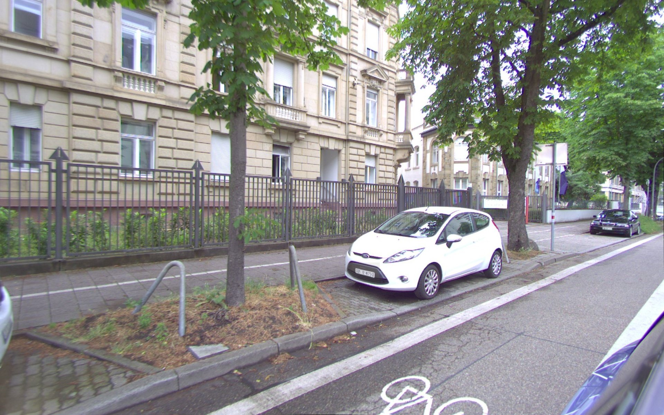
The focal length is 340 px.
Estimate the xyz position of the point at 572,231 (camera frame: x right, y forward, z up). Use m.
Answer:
(13.31, 18.66, -1.46)

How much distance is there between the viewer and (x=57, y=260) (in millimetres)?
6300

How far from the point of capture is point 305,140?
685 inches

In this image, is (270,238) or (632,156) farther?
(632,156)

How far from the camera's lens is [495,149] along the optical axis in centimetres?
1044

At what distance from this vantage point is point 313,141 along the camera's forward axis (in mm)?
17723

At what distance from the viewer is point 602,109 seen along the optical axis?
2061 centimetres

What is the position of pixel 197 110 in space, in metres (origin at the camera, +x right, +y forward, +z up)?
(-1.77, 4.65, 1.22)

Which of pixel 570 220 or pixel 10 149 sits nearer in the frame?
pixel 10 149

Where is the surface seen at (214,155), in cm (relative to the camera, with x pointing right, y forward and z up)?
(-479, 1454, 196)

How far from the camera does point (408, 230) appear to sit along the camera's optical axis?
647 centimetres

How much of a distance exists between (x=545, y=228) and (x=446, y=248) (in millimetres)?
17041

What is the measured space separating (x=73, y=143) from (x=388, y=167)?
52.0 feet

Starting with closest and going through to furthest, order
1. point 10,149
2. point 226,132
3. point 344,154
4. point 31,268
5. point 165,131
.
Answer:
point 31,268 < point 10,149 < point 165,131 < point 226,132 < point 344,154

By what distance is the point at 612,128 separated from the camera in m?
22.1

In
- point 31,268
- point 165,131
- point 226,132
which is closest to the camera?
point 31,268

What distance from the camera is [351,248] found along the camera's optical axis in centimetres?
622

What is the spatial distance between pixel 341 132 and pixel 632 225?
610 inches

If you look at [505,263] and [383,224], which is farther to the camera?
[505,263]

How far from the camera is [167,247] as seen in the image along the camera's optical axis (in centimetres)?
764

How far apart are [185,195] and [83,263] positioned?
228cm

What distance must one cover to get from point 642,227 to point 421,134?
19.4 meters

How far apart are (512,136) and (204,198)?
1142cm
